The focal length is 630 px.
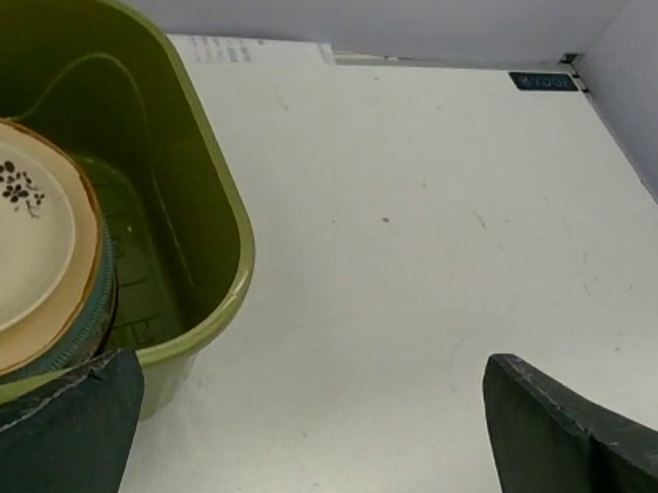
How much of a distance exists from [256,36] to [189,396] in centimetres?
44.6

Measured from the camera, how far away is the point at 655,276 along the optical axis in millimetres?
702

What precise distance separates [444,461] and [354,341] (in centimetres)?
12.2

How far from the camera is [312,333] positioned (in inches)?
20.62

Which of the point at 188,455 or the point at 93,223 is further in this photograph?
the point at 188,455

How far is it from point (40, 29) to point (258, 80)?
27.7 centimetres

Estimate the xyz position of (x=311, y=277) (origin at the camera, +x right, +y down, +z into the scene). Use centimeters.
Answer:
(-1.5, 2.8, 55.6)

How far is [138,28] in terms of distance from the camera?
42.8cm

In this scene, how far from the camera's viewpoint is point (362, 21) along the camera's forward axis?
30.04 inches

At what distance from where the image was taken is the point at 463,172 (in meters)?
0.70

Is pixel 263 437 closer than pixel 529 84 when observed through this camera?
Yes

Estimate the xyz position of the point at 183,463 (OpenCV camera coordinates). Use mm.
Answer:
(-102, 152, 431)

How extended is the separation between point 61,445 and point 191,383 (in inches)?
14.55

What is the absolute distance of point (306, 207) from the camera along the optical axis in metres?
0.60

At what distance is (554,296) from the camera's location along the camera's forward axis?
2.082 ft

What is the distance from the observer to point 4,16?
0.42 meters

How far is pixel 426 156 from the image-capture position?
0.69m

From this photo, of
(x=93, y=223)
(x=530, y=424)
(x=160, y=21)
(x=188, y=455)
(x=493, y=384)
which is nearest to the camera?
(x=530, y=424)

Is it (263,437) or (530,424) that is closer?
(530,424)

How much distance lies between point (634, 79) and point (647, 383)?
1.491 ft

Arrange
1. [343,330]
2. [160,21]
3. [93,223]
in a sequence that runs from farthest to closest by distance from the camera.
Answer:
[160,21], [343,330], [93,223]

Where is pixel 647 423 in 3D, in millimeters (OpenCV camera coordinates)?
(302, 168, 579)

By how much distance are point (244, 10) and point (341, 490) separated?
512 mm
